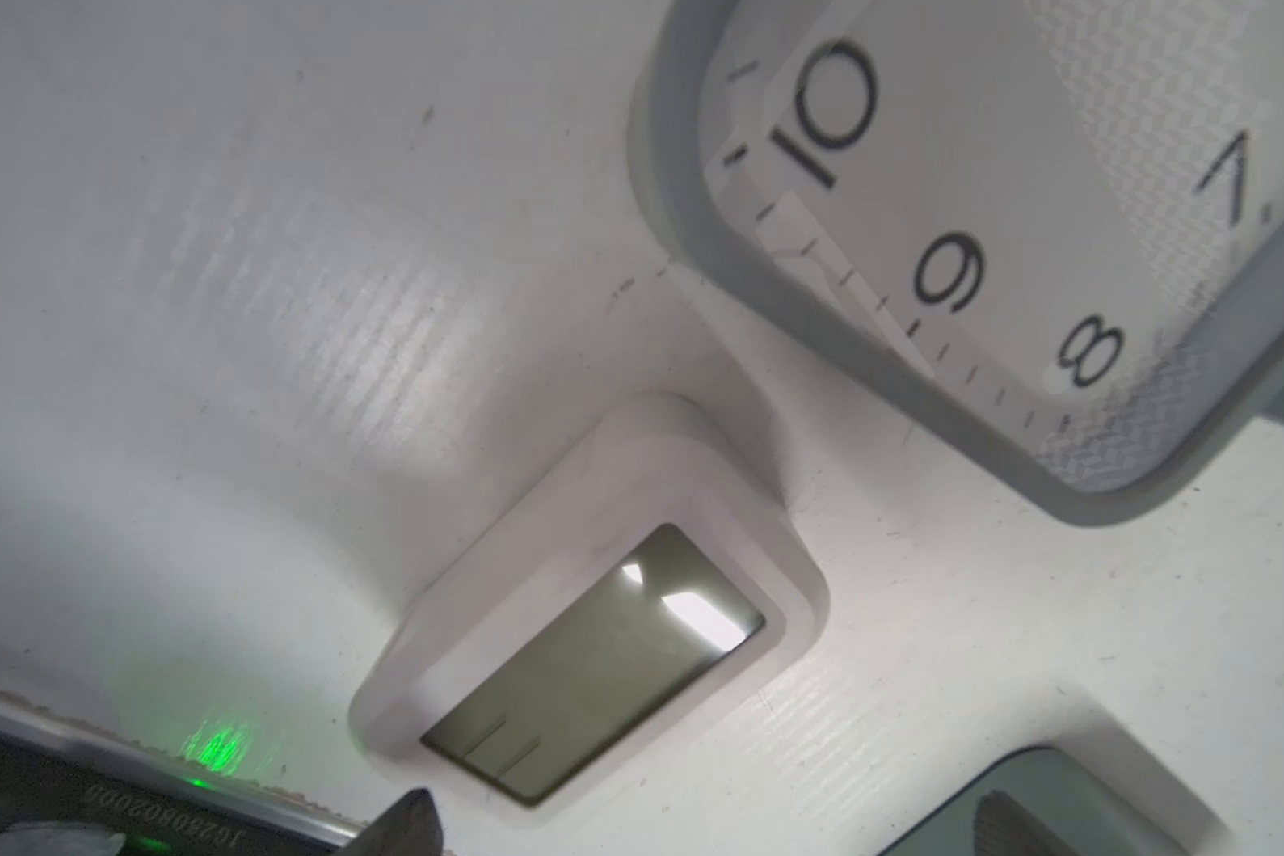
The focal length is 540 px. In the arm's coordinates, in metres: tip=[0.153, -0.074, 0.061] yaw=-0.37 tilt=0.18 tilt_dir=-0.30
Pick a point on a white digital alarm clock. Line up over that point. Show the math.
White digital alarm clock: at (589, 643)
Where the gripper would land: (644, 702)
Offset right in the image ~ -0.011 m
Offset up in the image ~ 0.016 m
Image right, in the arm's axes = (cos(yaw), sin(yaw)) = (cos(-0.37), sin(-0.37)) = (0.932, -0.362)
Image up, in the arm's axes = (-sin(yaw), cos(yaw)) = (0.362, 0.932)
Move = offset right * image right + offset up * image up = -0.011 * (0.932, -0.362) + 0.016 * (0.362, 0.932) = (-0.004, 0.019) m
New position = tip + move = (0.153, -0.074) + (-0.004, 0.019) = (0.149, -0.055) m
Length of the move = sqrt((-0.004)**2 + 0.019**2) = 0.019 m
Lined up already (within 0.02 m)? 0.019 < 0.02, so yes
